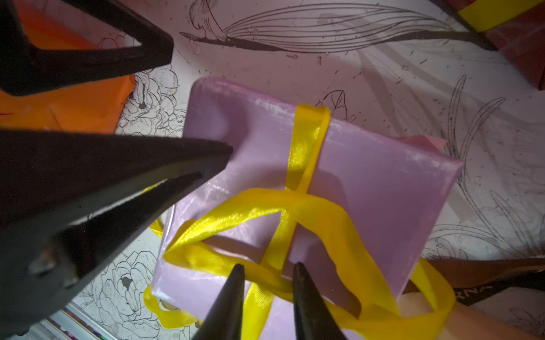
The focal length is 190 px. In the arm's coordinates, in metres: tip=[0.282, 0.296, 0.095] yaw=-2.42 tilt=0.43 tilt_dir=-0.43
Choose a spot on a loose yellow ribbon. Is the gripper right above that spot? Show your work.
Loose yellow ribbon: at (236, 215)
Going straight down, the gripper lands at: (269, 271)
Error right in the picture ~ -0.014 m
Error up in the picture ~ 0.030 m
Picture right, in the arm's axes = (cos(yaw), sin(yaw)) = (cos(-2.42), sin(-2.42)) = (-0.751, -0.661)
Picture up, in the arm's axes = (-sin(yaw), cos(yaw)) = (0.661, -0.751)
Move = error right * picture right + error up * picture up = -0.014 * (-0.751, -0.661) + 0.030 * (0.661, -0.751) = (0.030, -0.013) m
New position = tip + move = (0.282, 0.296) + (0.030, -0.013) = (0.312, 0.283) m
Length of the move = sqrt(0.030**2 + (-0.013)**2) = 0.033 m
Lined up (within 0.02 m)? 0.033 >= 0.02, so no
